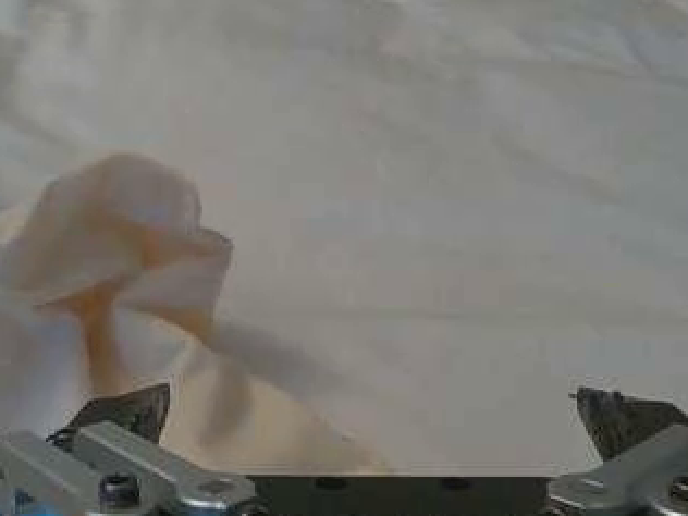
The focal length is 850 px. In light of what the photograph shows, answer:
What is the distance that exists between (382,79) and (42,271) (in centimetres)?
35.7

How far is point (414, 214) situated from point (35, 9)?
0.38 metres

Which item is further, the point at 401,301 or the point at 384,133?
the point at 384,133

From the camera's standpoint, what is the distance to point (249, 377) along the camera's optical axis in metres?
0.33

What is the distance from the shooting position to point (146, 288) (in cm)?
32.5

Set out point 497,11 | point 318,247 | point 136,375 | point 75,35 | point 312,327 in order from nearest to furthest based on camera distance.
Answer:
point 136,375 < point 312,327 < point 318,247 < point 75,35 < point 497,11

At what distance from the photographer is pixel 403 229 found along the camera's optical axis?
0.46 meters

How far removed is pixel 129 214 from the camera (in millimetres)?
322

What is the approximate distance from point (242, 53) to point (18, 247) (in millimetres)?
362

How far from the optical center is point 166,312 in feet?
1.07

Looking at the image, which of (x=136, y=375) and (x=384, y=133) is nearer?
(x=136, y=375)

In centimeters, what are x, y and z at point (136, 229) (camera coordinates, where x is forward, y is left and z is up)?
(32.5, 7.9, 1.1)

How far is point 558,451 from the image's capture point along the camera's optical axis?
13.34 inches

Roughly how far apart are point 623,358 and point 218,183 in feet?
0.78

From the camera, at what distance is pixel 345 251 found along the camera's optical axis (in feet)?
1.45

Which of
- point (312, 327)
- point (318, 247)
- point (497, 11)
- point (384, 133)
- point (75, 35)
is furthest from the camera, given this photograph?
point (497, 11)

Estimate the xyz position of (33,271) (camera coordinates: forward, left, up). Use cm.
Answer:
(30.0, 10.9, -0.4)

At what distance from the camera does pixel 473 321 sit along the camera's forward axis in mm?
401

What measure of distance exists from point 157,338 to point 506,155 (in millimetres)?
290

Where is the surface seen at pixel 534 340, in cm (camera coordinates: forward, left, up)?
(39.2, -8.6, -3.7)

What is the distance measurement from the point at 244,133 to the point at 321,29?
0.652ft

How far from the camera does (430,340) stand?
387 mm
